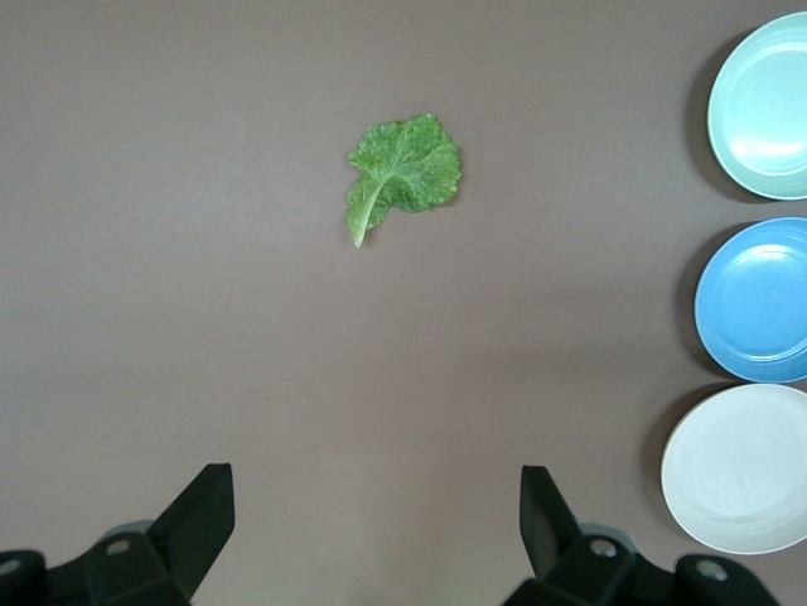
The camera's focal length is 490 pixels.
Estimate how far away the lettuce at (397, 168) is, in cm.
57.5
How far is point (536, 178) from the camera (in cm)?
58.4
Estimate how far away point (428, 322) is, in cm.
61.3
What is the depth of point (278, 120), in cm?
58.5
